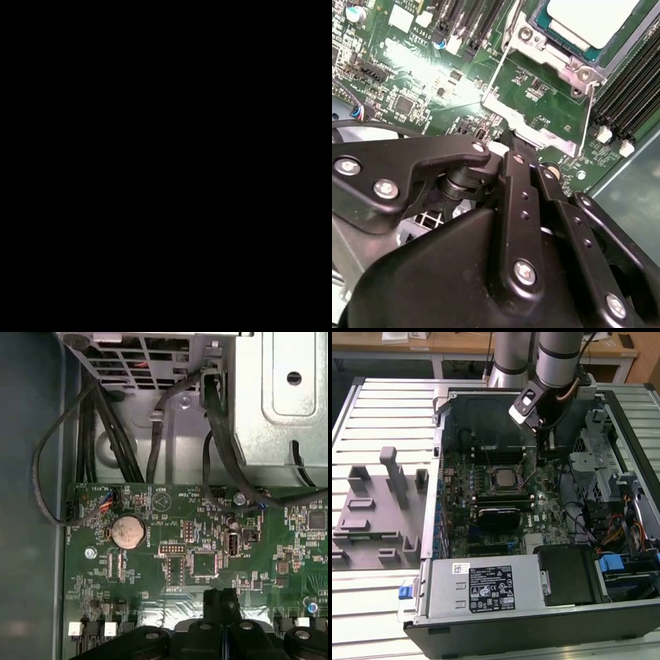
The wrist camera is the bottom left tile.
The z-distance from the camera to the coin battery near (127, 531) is 7.8 in.
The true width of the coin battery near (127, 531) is 0.8 in.
